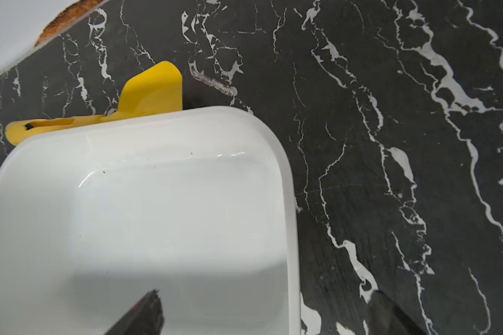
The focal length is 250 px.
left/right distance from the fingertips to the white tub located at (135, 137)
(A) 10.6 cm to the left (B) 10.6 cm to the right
(A) 10.6 cm to the left
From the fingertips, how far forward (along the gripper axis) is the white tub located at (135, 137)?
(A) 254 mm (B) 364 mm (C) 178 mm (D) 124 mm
(D) 124 mm
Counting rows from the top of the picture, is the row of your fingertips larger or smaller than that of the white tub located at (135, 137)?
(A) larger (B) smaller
(A) larger
